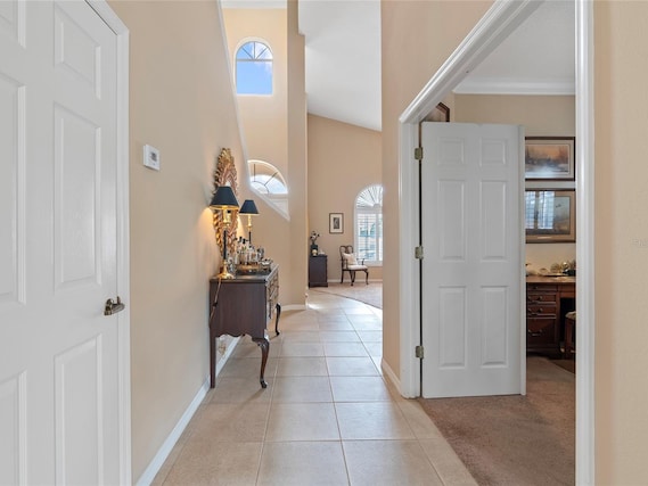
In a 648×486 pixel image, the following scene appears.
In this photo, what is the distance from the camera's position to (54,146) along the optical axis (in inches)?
40.8

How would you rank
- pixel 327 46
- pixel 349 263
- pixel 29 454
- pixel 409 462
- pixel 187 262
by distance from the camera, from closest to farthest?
pixel 29 454, pixel 409 462, pixel 187 262, pixel 327 46, pixel 349 263

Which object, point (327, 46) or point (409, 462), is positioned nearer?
point (409, 462)

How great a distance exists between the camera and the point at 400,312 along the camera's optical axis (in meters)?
2.67

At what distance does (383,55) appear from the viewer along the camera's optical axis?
125 inches

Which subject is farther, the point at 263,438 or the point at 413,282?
the point at 413,282

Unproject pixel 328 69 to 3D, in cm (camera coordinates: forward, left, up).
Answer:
(739, -9, 370)

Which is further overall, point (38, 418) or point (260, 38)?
point (260, 38)

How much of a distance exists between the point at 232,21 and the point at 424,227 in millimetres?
6366

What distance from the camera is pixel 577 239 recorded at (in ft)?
3.44

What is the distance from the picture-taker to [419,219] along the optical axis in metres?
2.58

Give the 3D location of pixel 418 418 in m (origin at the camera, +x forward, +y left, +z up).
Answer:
(2.30, -0.62, -1.16)

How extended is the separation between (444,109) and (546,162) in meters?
1.63

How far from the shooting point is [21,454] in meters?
0.91

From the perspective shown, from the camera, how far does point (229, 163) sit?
3238 mm

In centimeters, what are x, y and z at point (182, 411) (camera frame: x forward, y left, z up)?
(215, 90, -107)

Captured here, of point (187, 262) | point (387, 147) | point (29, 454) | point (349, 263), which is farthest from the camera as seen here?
point (349, 263)

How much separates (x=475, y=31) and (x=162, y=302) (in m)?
2.03

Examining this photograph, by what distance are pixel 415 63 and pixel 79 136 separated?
2079 mm

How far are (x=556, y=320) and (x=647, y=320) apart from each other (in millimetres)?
3090

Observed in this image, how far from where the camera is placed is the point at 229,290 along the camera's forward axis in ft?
9.15

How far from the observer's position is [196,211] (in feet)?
8.16

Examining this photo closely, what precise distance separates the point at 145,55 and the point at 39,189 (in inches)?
42.2
